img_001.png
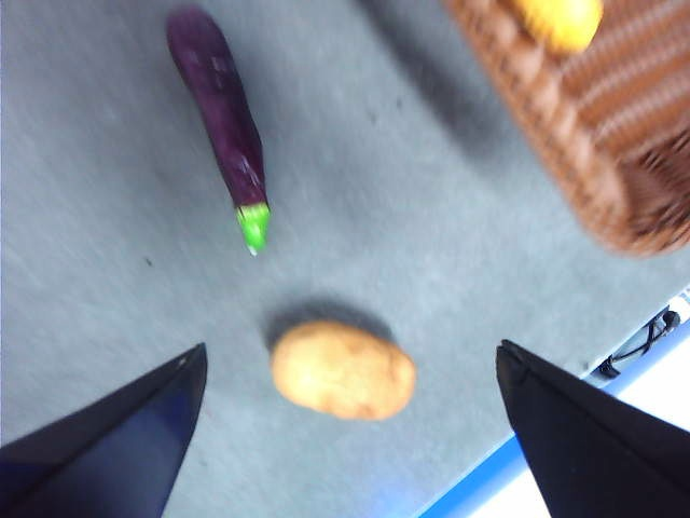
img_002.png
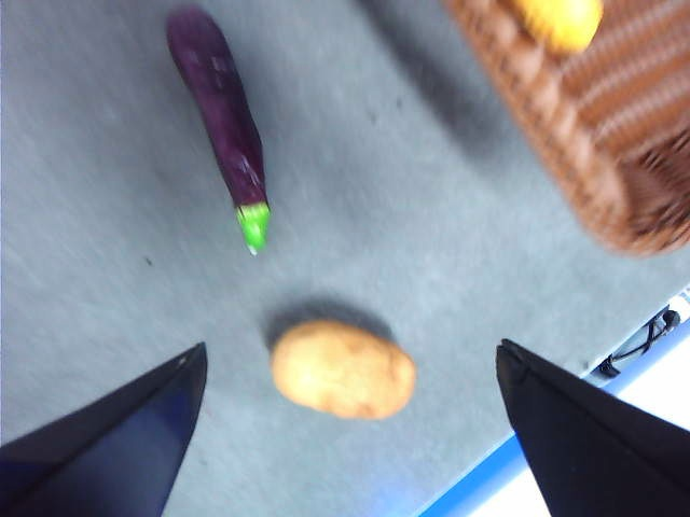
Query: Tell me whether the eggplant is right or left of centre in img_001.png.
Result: left
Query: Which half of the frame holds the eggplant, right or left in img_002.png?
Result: left
